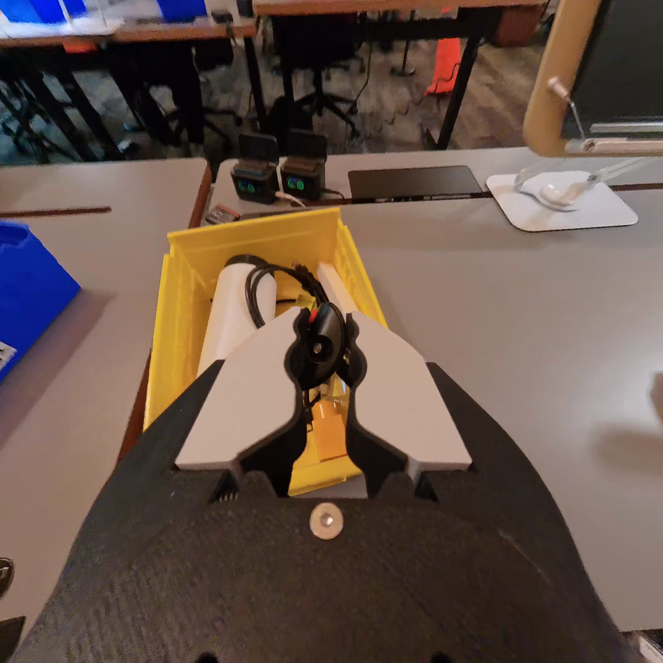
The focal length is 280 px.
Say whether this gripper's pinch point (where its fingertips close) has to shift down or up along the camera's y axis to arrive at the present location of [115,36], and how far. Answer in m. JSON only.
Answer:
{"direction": "up", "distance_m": 1.201}

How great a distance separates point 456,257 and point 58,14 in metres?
2.022

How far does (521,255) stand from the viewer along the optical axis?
1.480 feet

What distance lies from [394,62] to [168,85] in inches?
102.07

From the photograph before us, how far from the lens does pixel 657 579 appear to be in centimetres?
24.2

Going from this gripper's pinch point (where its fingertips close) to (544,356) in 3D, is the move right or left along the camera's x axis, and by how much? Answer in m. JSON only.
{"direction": "right", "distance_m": 0.274}

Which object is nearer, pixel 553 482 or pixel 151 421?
pixel 151 421

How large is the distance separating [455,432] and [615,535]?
1.124 ft

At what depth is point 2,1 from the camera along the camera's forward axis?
115.6 centimetres

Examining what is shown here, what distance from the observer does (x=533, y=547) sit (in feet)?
0.163

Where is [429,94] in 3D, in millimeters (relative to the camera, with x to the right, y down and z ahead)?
(877, -2124, 2493)

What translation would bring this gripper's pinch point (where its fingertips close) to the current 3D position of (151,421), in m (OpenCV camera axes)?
(-0.140, 0.080, 0.074)

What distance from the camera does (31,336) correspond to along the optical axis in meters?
0.357

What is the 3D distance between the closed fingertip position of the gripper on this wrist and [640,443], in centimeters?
39.1

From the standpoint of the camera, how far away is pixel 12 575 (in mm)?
242

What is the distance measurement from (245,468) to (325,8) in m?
1.726

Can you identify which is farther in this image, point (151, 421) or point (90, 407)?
point (90, 407)

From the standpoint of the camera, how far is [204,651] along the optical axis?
37mm

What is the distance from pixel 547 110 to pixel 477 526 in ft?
1.618

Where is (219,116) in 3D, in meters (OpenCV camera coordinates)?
(-0.920, -1.759, 2.276)

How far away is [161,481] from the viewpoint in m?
0.060

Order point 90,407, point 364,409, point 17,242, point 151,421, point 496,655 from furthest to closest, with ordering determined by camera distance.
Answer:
point 17,242, point 90,407, point 151,421, point 364,409, point 496,655

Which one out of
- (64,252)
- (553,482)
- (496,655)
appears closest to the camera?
(496,655)

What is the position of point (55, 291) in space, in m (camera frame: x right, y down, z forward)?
(-0.372, -0.053, 0.374)

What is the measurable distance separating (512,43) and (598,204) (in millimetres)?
4257

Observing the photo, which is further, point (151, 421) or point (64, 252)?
point (64, 252)

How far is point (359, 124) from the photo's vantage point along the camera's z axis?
2.225m
